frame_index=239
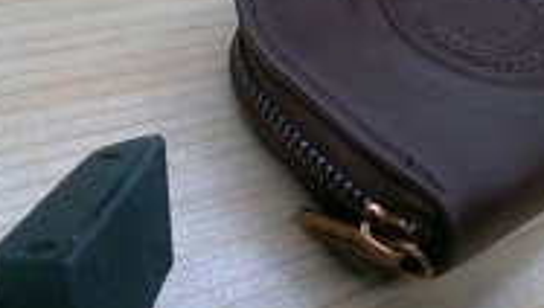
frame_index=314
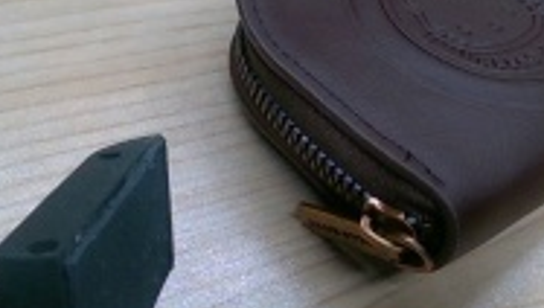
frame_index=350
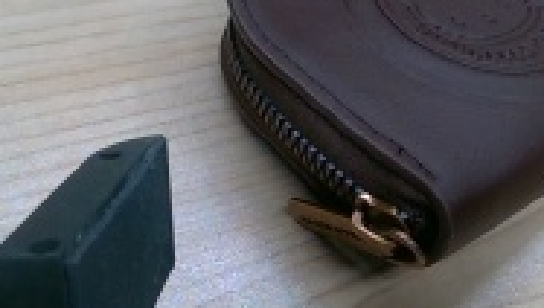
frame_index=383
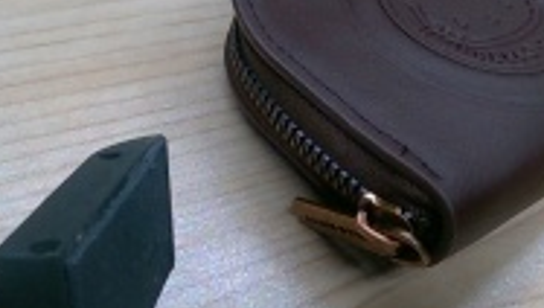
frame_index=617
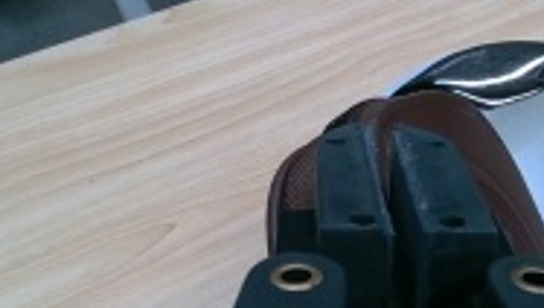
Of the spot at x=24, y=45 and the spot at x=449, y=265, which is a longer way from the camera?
the spot at x=24, y=45

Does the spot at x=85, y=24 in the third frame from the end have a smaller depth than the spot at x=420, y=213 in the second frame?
no

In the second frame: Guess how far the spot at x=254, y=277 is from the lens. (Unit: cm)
around 13 cm

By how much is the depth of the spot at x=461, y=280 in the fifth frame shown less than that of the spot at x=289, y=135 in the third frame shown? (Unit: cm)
5 cm

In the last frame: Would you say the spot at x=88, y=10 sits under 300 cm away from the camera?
yes

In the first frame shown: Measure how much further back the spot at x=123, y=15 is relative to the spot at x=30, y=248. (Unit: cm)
around 10 cm

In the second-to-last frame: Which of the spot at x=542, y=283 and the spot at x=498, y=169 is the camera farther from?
the spot at x=542, y=283

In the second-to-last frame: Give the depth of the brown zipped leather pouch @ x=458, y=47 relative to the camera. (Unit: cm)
around 13 cm

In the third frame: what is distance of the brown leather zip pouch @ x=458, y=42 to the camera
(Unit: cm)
around 13 cm

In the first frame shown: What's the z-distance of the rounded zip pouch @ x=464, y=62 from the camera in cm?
around 13 cm

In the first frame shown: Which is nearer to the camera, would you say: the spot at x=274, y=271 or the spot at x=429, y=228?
the spot at x=429, y=228

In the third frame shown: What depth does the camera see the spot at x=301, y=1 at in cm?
around 13 cm

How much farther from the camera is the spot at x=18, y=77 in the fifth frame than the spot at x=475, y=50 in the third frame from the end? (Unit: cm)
27 cm

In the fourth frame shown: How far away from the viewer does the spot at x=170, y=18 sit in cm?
around 17 cm

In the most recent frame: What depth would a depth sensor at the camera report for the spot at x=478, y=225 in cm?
around 8 cm

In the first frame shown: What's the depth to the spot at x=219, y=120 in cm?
around 15 cm

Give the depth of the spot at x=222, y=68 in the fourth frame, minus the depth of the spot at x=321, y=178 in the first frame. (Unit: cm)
4 cm

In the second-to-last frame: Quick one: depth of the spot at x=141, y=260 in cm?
around 9 cm

